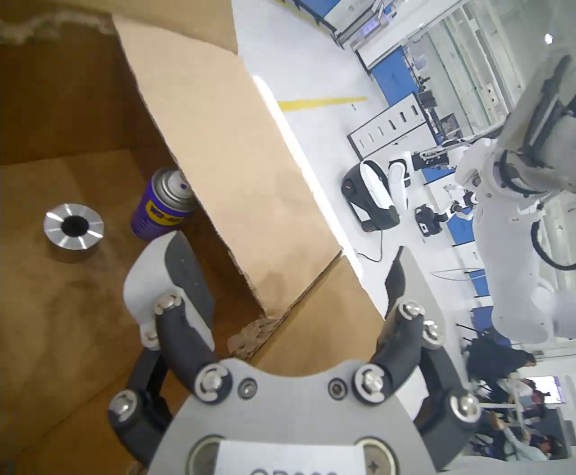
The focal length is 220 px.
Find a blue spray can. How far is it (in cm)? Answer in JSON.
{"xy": [165, 204], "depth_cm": 17.6}
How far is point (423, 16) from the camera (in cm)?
344.7
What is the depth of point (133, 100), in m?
0.192
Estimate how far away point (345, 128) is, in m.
2.674
